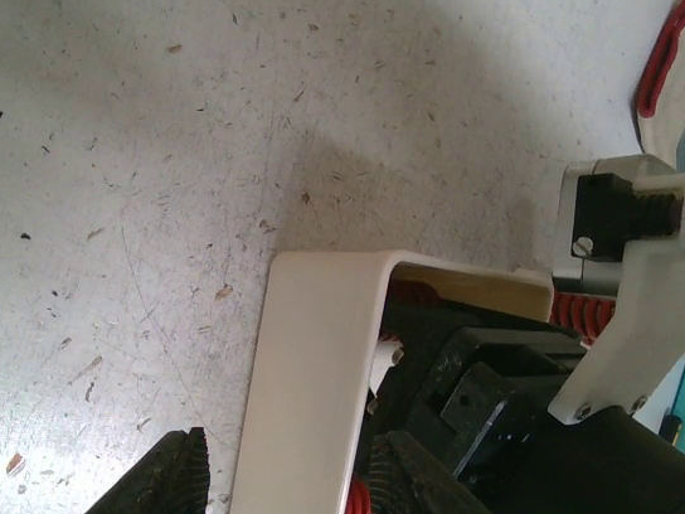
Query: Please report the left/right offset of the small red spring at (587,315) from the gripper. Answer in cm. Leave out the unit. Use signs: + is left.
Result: -17.0
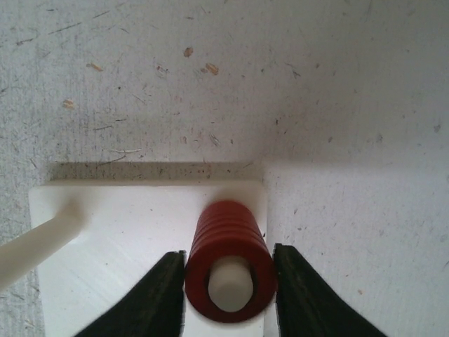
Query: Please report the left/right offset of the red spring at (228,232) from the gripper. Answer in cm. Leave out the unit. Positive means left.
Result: -0.1
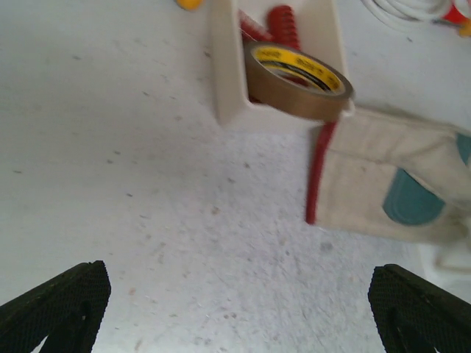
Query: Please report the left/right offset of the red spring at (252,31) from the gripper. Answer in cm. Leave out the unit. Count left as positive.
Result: -0.9
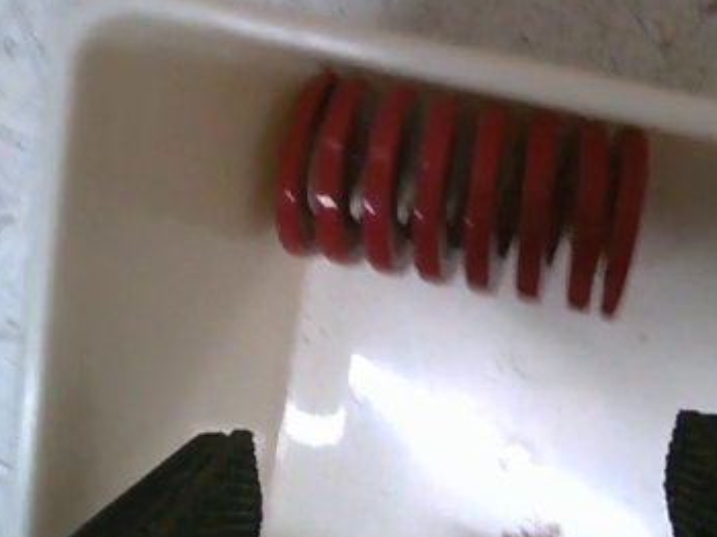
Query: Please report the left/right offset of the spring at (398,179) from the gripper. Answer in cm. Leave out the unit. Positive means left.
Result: +0.8
